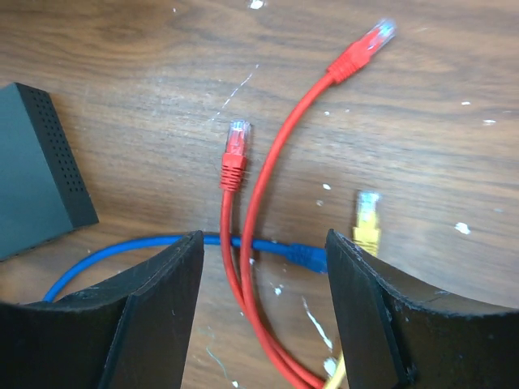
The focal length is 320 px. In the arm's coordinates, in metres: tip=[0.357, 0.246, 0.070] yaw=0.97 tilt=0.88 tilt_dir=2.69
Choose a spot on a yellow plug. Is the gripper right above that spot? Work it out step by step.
Yellow plug: at (366, 232)
Spot straight below the gripper: (278, 227)
Error right in the picture ≈ 0.052 m
Error up in the picture ≈ -0.001 m
Picture right, in the arm's axes = (cos(yaw), sin(yaw)) = (cos(0.97), sin(0.97)) = (0.565, 0.825)
Picture up, in the arm's axes = (-sin(yaw), cos(yaw)) = (-0.825, 0.565)
Move = error right × picture right + error up × picture up = 0.052 × (0.565, 0.825) + (-0.001) × (-0.825, 0.565) = (0.030, 0.042) m
Goal = tip + move = (0.357, 0.246) + (0.030, 0.042) = (0.387, 0.288) m
Length of the move = √(0.030² + 0.042²) = 0.052 m
Lined up (within 0.02 m)? 0.052 ≥ 0.02, so no
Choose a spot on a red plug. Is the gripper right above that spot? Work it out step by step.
Red plug: at (355, 57)
Spot straight below the gripper: (278, 227)
Error right in the picture ≈ 0.045 m
Error up in the picture ≈ 0.097 m
Picture right, in the arm's axes = (cos(yaw), sin(yaw)) = (cos(0.97), sin(0.97)) = (0.565, 0.825)
Picture up, in the arm's axes = (-sin(yaw), cos(yaw)) = (-0.825, 0.565)
Move = error right × picture right + error up × picture up = 0.045 × (0.565, 0.825) + 0.097 × (-0.825, 0.565) = (-0.055, 0.092) m
Goal = tip + move = (0.357, 0.246) + (-0.055, 0.092) = (0.302, 0.338) m
Length of the move = √((-0.055)² + 0.092²) = 0.107 m
Lined up (within 0.02 m)? 0.107 ≥ 0.02, so no
